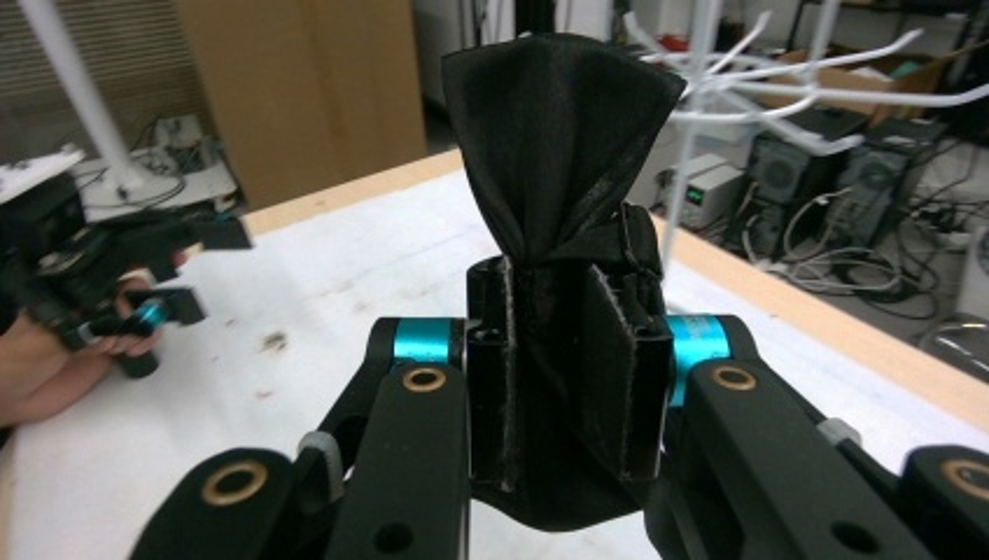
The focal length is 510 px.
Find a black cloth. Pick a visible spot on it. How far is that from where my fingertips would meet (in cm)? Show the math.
Where the fingertips would meet: pixel (534, 308), depth ≈ 11.2 cm
Black cloth: pixel (558, 103), depth ≈ 9.4 cm
Ahead = object depth - fingertip depth = 9.4 - 11.2 = -1.8 cm
Right of the fingertips ≈ 0.3 cm
Down from the fingertips ≈ -3.9 cm
Distance = sqrt(ahead^2 + right^2 + down^2) = sqrt((-1.8)^2 + 0.3^2 + (-3.9)^2) = 4.3 cm
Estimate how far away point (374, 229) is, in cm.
53.8
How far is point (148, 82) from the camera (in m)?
2.02
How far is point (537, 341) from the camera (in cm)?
10.0
